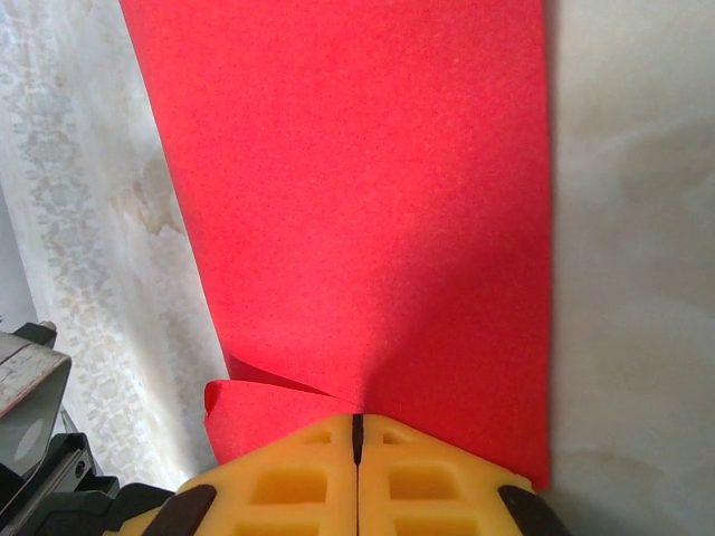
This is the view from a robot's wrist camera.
Is the separation between the paper located at (369, 200) and the camera under 6 cm?
no
Checking: how far is pixel (458, 137) from my camera right now?
roughly 6.2 cm
What's the camera depth reading for pixel (392, 236)?
roughly 7.6 cm
What distance is pixel (627, 386) from the camera at?
roughly 5.4 cm
Pixel (713, 268) is how far from the camera?
roughly 4.5 cm
Camera distance of pixel (533, 133)?
roughly 5.5 cm
